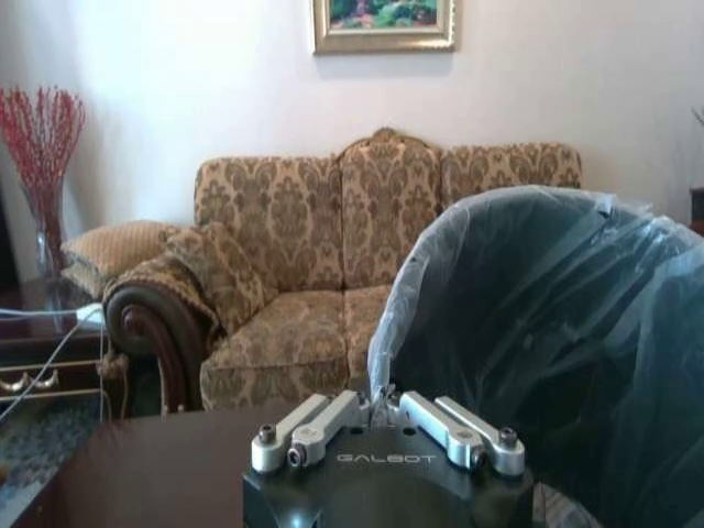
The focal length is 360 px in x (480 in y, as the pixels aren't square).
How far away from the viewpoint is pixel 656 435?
0.255 meters

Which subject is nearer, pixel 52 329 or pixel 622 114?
pixel 52 329

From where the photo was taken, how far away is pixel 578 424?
287 mm

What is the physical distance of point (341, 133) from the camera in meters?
2.122

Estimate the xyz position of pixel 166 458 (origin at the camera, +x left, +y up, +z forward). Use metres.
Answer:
(0.411, -0.317, 0.776)

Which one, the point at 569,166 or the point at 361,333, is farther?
the point at 569,166

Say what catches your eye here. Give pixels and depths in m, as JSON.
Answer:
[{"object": "bin", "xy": [549, 352], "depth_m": 0.283}]

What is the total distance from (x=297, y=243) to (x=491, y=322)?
1620mm

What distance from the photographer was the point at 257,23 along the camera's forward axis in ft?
6.570

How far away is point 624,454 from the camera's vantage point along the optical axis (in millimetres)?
270

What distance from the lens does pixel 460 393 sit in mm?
284

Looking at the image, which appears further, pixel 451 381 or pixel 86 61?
pixel 86 61

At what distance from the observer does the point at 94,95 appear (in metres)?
2.006

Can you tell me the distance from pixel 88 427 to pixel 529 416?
6.828 ft

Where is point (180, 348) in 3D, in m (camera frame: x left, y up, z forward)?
(0.642, -0.229, 1.314)

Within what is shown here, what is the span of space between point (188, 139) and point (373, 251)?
3.891 feet

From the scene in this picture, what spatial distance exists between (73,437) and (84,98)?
1368 millimetres

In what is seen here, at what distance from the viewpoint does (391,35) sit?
2.053 metres
